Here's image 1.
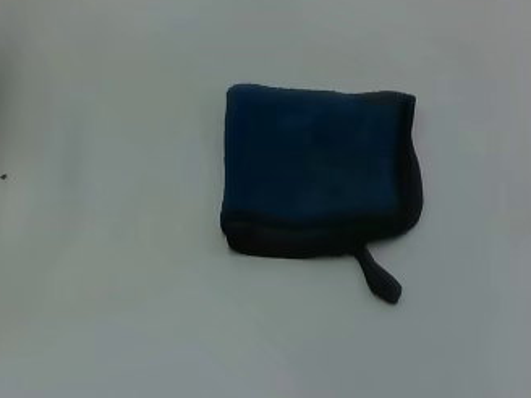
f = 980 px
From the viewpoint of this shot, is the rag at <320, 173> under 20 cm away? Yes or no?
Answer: No
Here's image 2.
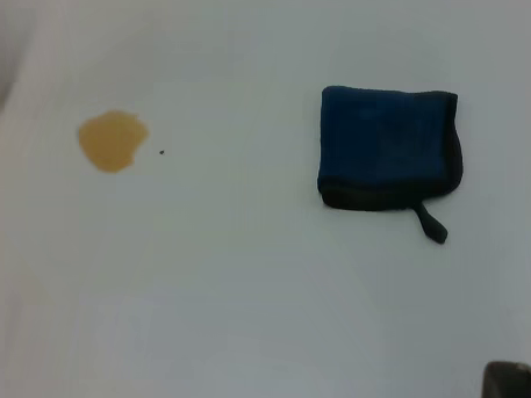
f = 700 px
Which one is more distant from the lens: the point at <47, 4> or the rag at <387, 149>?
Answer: The point at <47, 4>
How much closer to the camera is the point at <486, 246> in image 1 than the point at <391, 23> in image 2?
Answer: 10 cm
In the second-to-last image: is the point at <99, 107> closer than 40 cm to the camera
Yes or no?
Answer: No
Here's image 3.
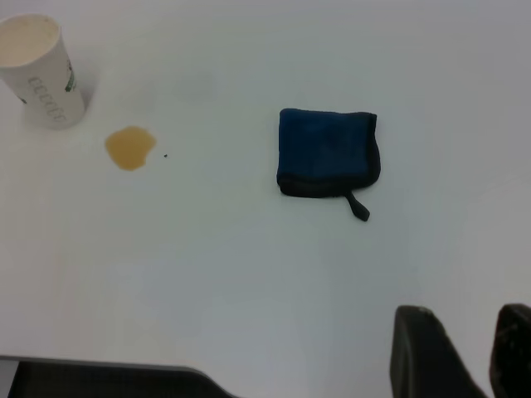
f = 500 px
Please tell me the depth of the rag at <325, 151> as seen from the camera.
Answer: Roughly 57 cm
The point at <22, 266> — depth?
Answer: Roughly 54 cm
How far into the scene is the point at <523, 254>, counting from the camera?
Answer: Roughly 51 cm
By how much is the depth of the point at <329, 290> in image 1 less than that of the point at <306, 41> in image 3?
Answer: 15 cm
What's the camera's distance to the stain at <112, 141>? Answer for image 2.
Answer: Roughly 62 cm
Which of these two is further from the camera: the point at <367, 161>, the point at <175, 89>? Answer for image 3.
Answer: The point at <175, 89>
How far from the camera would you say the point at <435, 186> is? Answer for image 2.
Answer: Roughly 55 cm
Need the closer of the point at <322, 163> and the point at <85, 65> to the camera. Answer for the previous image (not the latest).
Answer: The point at <322, 163>
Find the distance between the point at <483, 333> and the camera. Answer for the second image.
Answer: Roughly 49 cm
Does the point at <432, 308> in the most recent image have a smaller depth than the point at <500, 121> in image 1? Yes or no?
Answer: Yes
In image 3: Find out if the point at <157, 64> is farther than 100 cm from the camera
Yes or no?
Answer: No
